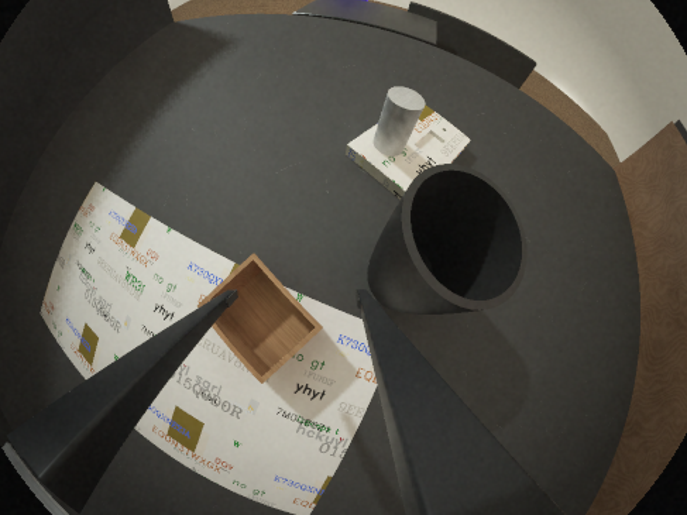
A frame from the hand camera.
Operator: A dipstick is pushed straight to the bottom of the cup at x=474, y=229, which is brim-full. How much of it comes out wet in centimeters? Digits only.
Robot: 11
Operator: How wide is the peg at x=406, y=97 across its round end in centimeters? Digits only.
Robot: 4
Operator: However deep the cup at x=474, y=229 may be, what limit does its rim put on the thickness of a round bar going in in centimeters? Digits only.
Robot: 7
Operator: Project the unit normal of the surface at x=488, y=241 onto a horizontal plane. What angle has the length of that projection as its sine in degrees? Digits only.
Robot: 88
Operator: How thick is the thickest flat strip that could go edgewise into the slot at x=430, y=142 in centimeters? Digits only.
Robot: 2
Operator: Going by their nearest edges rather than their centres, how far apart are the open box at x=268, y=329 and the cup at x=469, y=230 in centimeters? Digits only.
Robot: 5
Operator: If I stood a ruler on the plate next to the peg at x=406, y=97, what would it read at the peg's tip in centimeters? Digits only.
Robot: 7
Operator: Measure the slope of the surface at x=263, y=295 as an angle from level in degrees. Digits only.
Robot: 0
